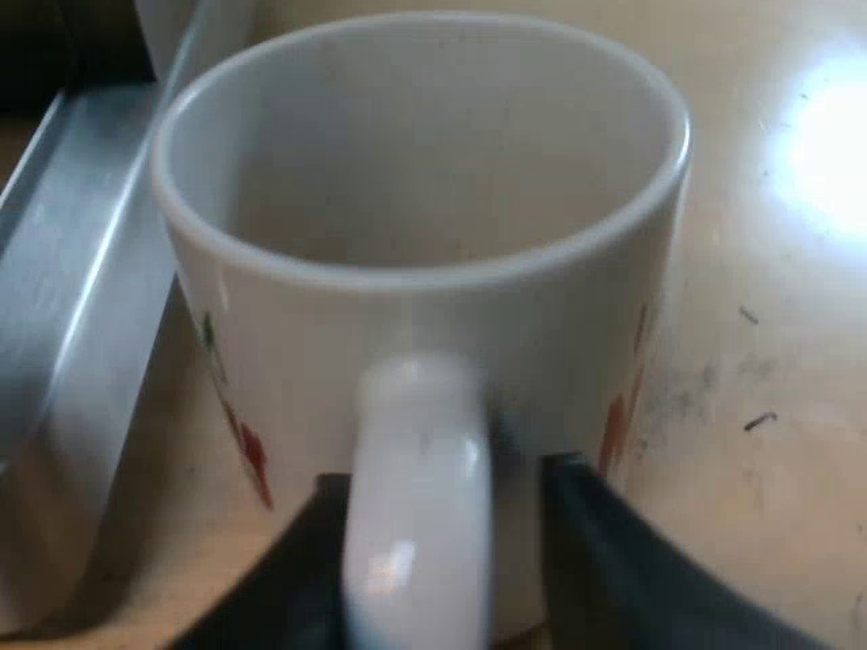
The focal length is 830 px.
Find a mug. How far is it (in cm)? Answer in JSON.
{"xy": [420, 206], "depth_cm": 17.7}
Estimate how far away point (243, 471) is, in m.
0.203
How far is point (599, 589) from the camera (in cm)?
8.3
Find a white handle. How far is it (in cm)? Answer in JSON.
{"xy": [416, 554], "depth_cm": 8.3}
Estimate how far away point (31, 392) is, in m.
0.155
